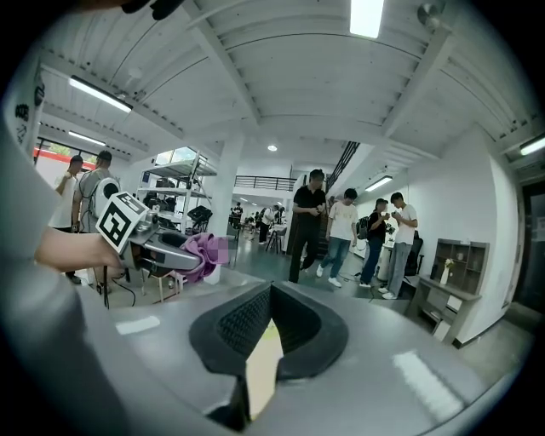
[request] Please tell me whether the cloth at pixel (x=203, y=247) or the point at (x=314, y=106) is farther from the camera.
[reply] point at (x=314, y=106)
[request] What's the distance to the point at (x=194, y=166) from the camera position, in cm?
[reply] 150
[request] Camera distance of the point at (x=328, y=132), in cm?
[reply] 163
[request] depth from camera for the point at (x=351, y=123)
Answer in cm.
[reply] 151
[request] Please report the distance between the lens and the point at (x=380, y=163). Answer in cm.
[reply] 228
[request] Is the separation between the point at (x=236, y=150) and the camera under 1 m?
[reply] no
